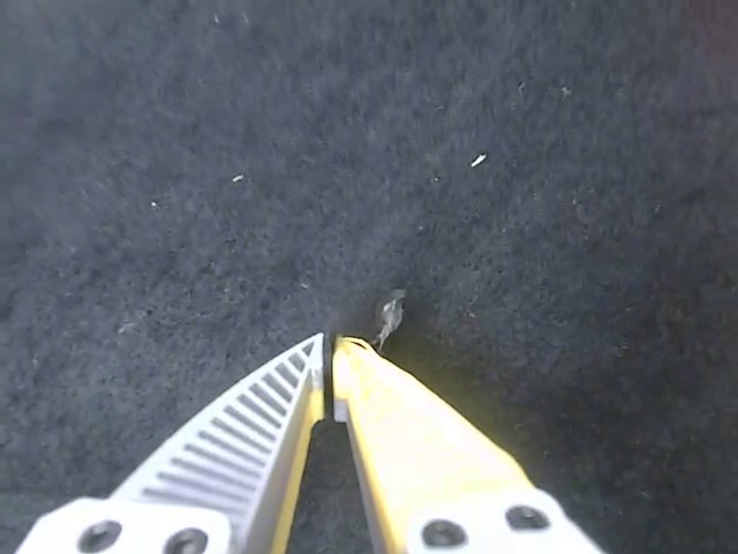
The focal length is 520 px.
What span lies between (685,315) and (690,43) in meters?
0.077

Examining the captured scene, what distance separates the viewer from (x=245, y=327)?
0.472ft

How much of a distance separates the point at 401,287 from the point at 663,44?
0.102 metres

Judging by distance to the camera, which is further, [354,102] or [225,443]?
[354,102]

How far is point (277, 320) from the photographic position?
0.144 m

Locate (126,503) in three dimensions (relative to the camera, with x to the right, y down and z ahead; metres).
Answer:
(-0.032, 0.033, 0.074)

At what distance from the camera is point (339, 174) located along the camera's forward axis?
0.146m

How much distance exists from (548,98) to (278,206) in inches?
3.20

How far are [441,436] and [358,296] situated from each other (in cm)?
5.7

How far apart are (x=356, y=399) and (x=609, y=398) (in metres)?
0.077

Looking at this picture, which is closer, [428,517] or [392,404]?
[428,517]

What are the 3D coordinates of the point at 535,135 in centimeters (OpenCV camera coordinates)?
(5.0, -3.8, 14.7)

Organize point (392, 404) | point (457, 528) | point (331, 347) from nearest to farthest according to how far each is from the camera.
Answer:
point (457, 528) → point (392, 404) → point (331, 347)

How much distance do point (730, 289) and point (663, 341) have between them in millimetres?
24

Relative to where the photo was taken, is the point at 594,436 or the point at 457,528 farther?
the point at 594,436

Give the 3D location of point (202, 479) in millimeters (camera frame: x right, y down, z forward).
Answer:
(-24, 33, 83)

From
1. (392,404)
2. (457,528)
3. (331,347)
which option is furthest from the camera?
(331,347)

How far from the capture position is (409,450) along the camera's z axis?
3.59 inches

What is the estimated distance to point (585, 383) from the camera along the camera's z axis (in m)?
0.143

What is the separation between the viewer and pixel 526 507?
0.075 meters

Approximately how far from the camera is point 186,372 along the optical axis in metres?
0.143

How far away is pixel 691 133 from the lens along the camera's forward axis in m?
0.147

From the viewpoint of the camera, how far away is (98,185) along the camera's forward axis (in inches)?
5.78
